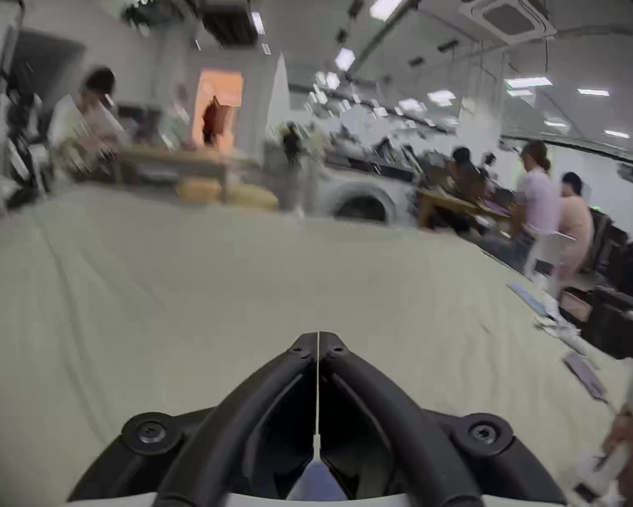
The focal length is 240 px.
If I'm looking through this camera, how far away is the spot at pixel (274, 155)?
~5.74 m
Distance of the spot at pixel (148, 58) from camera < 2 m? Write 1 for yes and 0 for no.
0
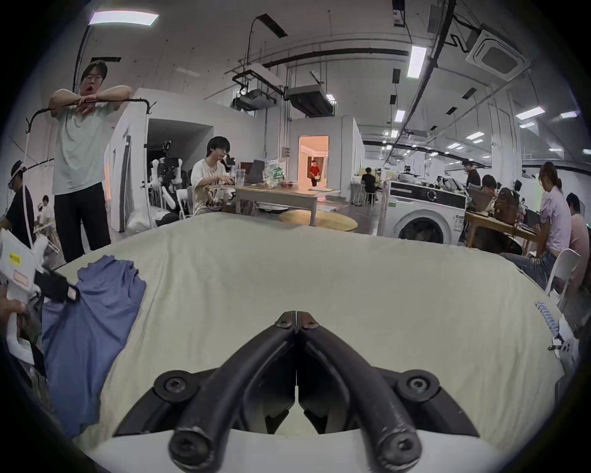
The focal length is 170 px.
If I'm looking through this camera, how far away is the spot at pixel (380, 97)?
~4.88 m
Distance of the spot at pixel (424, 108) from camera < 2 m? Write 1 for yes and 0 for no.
0
